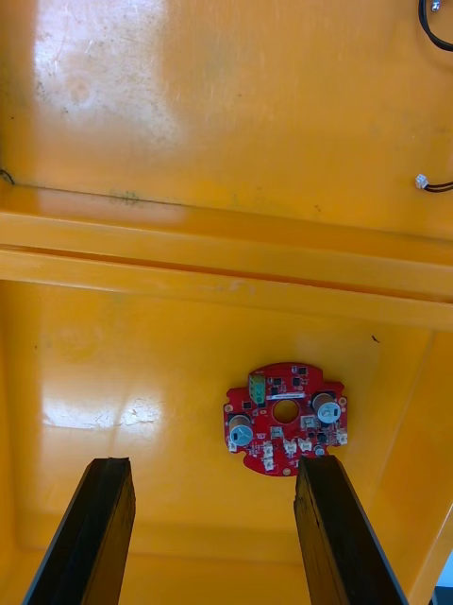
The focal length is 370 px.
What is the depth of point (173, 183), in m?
0.225
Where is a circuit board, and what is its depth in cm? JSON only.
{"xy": [277, 417], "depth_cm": 27.9}
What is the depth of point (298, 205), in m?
0.231
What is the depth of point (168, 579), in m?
0.322
